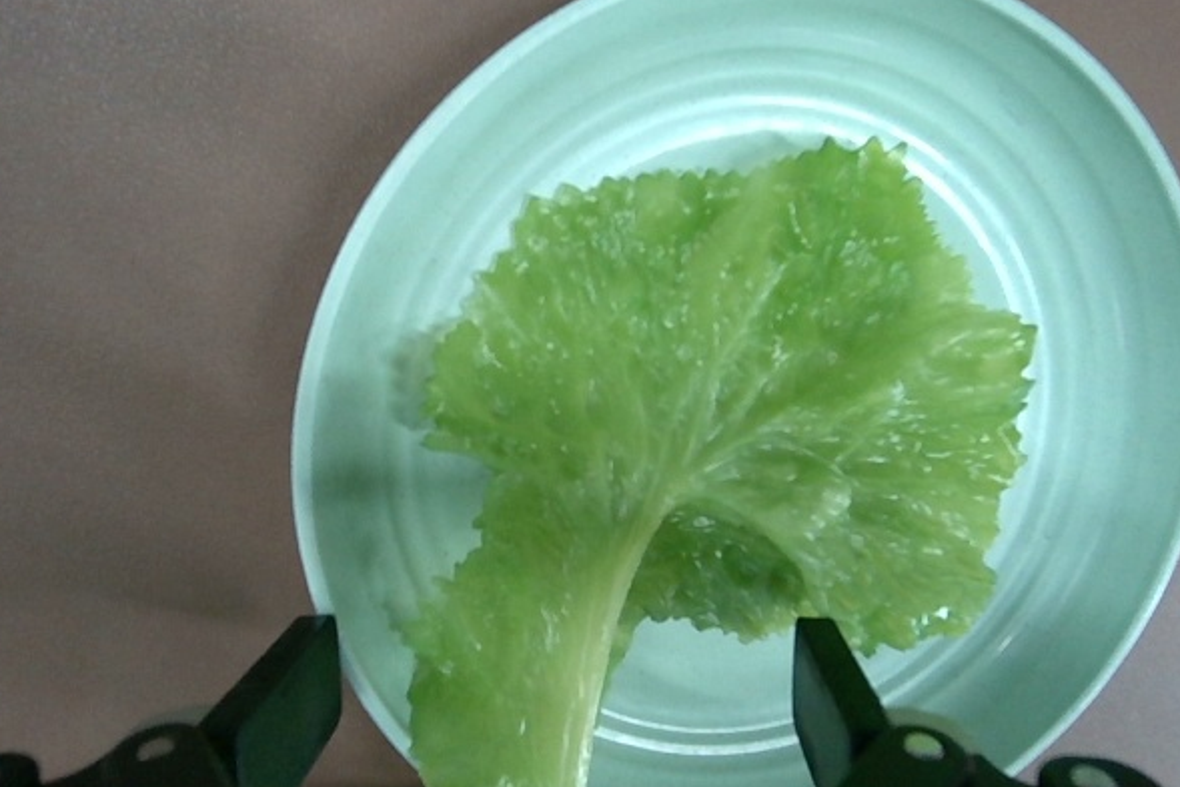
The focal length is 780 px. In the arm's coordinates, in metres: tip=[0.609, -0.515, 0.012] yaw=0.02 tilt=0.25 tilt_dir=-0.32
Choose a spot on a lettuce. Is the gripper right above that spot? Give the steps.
Lettuce: at (732, 461)
Spot straight below the gripper: (568, 662)
Gap right in the image ≈ 0.032 m
Gap up in the image ≈ 0.044 m
Image right, in the arm's axes = (cos(yaw), sin(yaw)) = (cos(0.02), sin(0.02)) = (1.000, 0.020)
Image up, in the arm's axes = (-sin(yaw), cos(yaw)) = (-0.020, 1.000)
Move = gap right · image right + gap up · image up = 0.032 · (1.000, 0.020) + 0.044 · (-0.020, 1.000) = (0.031, 0.045) m
Goal = tip + move = (0.609, -0.515) + (0.031, 0.045) = (0.640, -0.470) m
Distance to move = √(0.031² + 0.045²) = 0.055 m
Lined up (within 0.02 m)? 0.055 ≥ 0.02, so no
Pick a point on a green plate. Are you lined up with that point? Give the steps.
Green plate: at (1112, 181)
Spot straight below the gripper: (568, 662)
Gap right in the image ≈ 0.119 m
Gap up in the image ≈ 0.099 m
Image right, in the arm's axes = (cos(yaw), sin(yaw)) = (cos(0.02), sin(0.02)) = (1.000, 0.020)
Image up, in the arm's axes = (-sin(yaw), cos(yaw)) = (-0.020, 1.000)
Move = gap right · image right + gap up · image up = 0.119 · (1.000, 0.020) + 0.099 · (-0.020, 1.000) = (0.117, 0.101) m
Goal = tip + move = (0.609, -0.515) + (0.117, 0.101) = (0.726, -0.414) m
Distance to move = √(0.117² + 0.101²) = 0.155 m
Lined up (within 0.02 m)? 0.155 ≥ 0.02, so no
